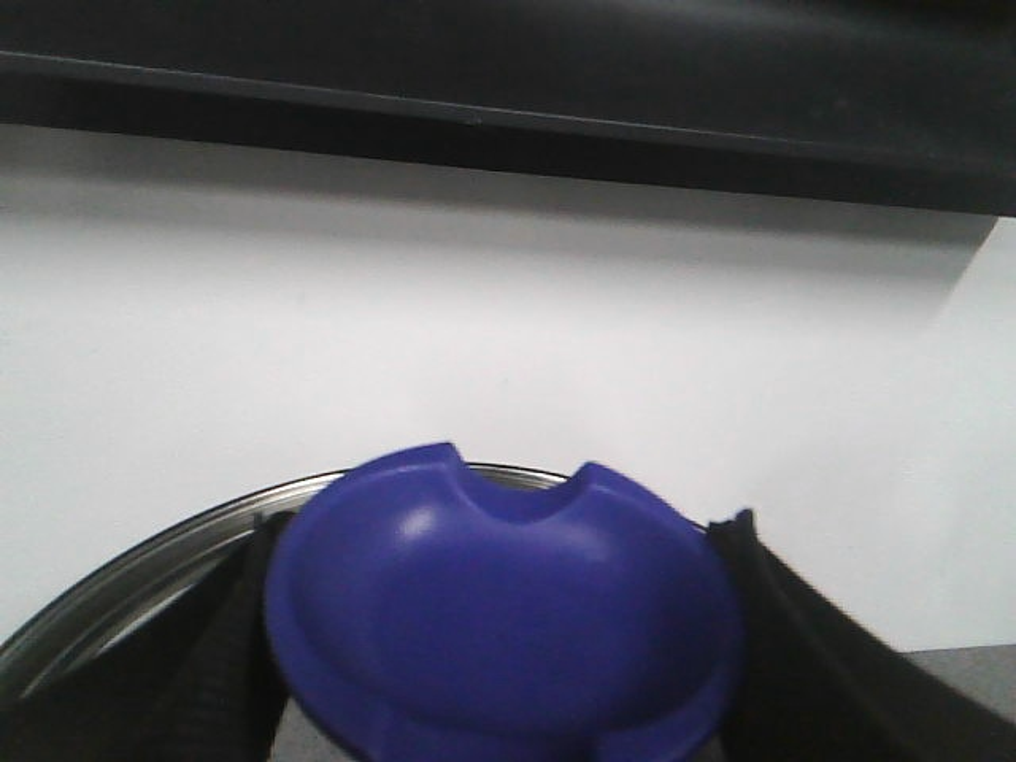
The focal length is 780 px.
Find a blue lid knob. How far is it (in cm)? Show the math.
Position in the image: (461, 618)
Edge pixels: (267, 603), (735, 603)
Apparent span = 735 - 267 = 468 px
Physical span ≈ 5.7 cm
Depth = focal length * physical span / apparent span = 780 * 5.7 / 468 = 9.5 cm
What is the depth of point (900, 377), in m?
0.454
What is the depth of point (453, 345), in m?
0.386
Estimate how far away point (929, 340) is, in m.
0.450
